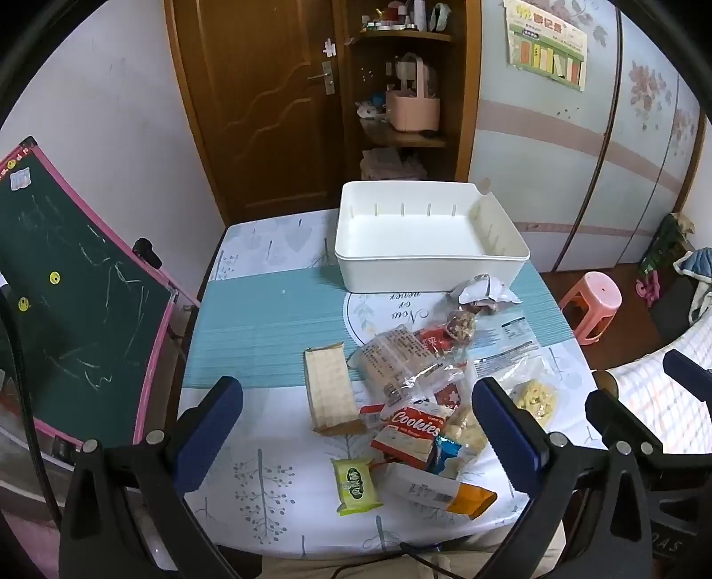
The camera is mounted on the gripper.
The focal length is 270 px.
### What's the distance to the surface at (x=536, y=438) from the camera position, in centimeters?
about 6.0 cm

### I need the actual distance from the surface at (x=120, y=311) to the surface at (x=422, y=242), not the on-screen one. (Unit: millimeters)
about 710 mm

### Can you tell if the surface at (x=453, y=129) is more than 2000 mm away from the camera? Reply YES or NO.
NO

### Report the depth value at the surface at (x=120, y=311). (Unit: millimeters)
about 477 mm

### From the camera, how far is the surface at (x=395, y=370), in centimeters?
about 30.9 cm

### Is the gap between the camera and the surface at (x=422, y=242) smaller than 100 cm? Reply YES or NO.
YES

